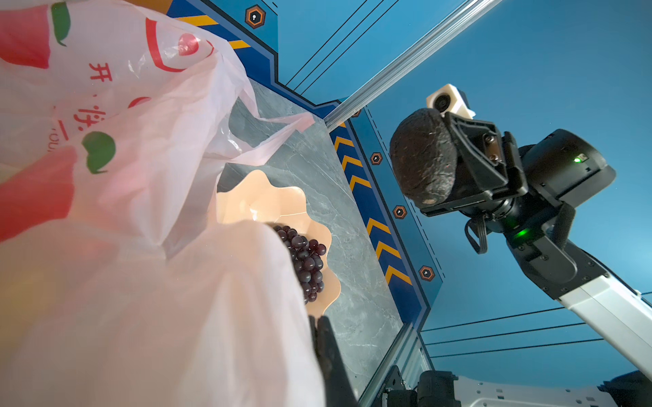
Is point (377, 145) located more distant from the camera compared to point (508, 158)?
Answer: yes
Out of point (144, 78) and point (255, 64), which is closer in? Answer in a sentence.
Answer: It looks like point (144, 78) is nearer.
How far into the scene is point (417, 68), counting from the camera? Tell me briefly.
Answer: Looks like 75.0 centimeters.
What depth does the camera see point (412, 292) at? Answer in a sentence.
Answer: I'd say 73.5 centimeters.
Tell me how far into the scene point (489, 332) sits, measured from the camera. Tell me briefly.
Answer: Roughly 63.0 centimeters.
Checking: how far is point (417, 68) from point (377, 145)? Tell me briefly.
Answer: About 25.8 centimeters, straight-line.
